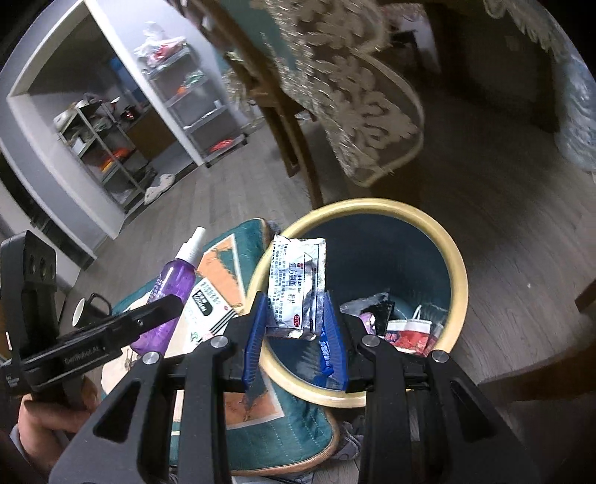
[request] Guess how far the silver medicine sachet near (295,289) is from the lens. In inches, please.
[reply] 4.7 in.
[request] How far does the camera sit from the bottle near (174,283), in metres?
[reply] 0.166 m.
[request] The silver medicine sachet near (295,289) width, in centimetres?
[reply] 3.0 cm.
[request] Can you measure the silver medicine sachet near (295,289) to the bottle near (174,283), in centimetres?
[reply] 10.9 cm.
